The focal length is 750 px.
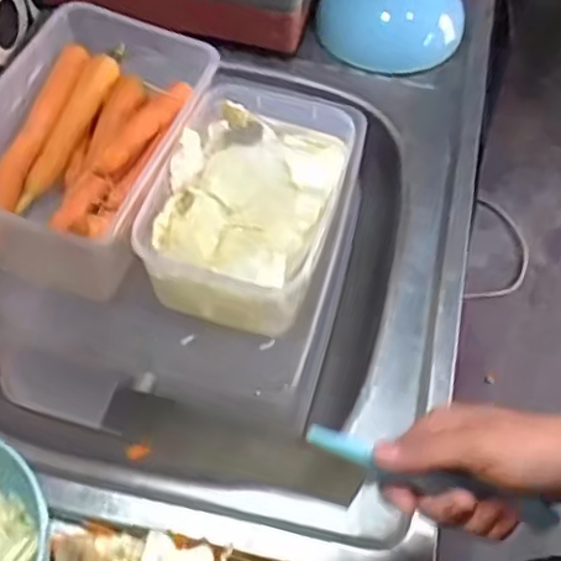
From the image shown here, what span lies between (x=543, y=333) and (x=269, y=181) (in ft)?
3.645

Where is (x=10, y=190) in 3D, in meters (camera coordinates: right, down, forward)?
(-0.220, -0.073, 0.621)

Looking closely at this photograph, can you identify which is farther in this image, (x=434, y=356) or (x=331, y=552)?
(x=434, y=356)

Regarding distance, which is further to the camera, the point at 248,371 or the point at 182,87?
the point at 182,87

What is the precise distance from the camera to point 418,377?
2.049ft

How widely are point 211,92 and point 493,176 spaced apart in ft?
4.033

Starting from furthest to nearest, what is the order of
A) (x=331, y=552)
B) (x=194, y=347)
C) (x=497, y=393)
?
(x=497, y=393)
(x=194, y=347)
(x=331, y=552)

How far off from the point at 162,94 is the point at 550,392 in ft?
3.699

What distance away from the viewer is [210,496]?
557 millimetres

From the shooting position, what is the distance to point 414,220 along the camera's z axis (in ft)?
2.291

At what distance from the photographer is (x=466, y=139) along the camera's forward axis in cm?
77.7

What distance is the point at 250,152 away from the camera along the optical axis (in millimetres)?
639

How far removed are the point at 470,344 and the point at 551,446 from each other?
1.127 m

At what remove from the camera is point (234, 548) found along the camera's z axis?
53.9cm

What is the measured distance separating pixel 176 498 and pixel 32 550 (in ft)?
0.370

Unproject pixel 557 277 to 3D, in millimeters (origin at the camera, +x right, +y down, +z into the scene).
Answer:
(622, -7, 1647)

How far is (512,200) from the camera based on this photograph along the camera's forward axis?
5.621ft

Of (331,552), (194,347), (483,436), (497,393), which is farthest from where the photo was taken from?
(497,393)

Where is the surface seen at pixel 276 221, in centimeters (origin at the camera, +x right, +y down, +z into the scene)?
(-0.3, -4.8, 60.5)

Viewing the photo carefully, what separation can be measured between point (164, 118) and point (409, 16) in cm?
34.3

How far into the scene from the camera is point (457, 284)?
67.2 cm

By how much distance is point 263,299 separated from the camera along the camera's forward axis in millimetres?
556

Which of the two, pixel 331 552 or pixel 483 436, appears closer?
pixel 483 436
